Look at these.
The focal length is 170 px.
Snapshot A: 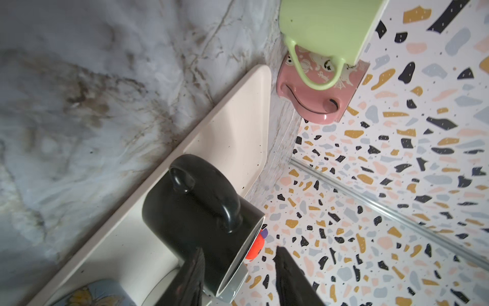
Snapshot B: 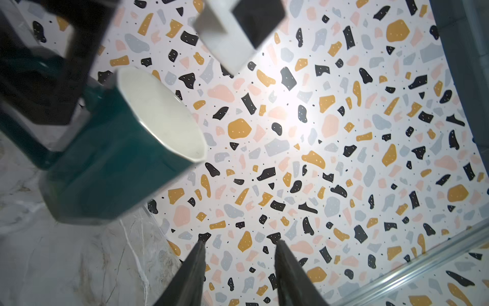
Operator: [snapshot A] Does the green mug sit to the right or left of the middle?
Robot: right
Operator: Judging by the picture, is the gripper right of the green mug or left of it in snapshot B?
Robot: right
